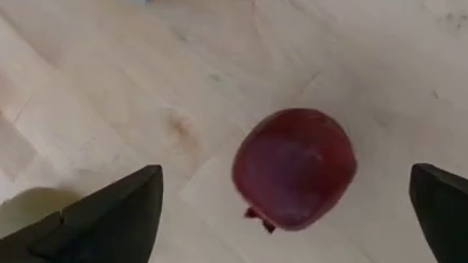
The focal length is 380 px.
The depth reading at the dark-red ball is 13.5 centimeters.
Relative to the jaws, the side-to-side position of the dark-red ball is 0.6 centimeters right.
